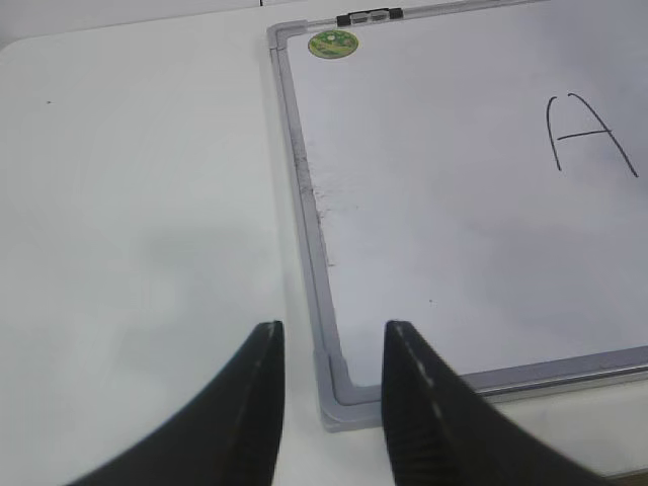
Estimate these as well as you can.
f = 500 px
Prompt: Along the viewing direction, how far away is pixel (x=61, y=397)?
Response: roughly 0.327 m

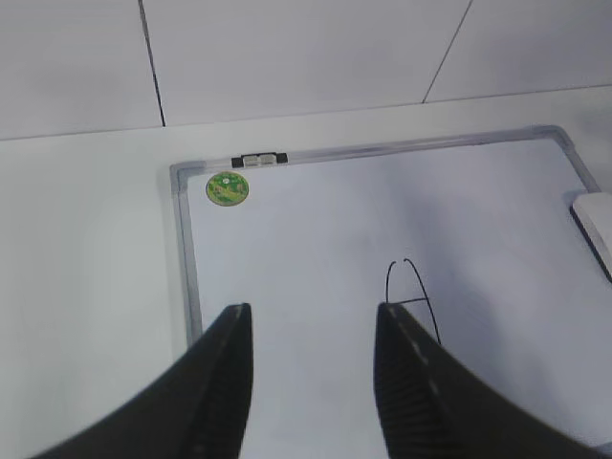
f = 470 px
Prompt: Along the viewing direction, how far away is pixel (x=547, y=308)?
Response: roughly 0.572 m

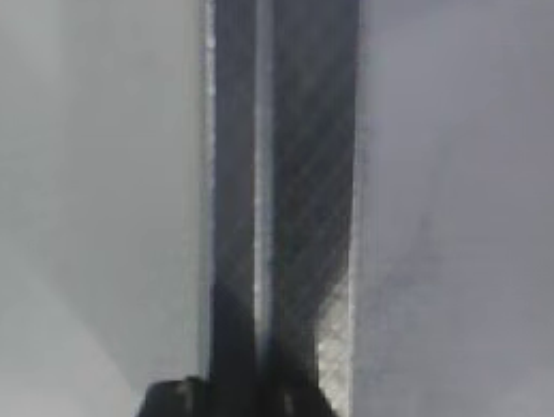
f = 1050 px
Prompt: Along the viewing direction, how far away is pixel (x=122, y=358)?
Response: roughly 0.137 m

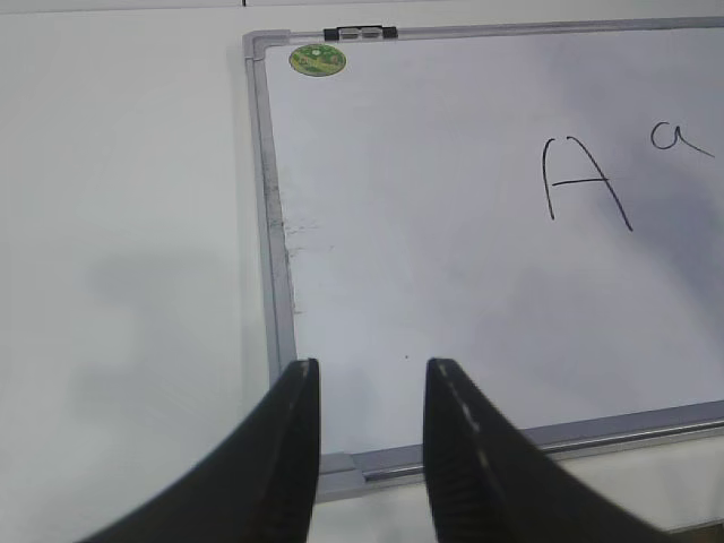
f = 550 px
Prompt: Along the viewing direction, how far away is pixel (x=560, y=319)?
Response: roughly 0.368 m

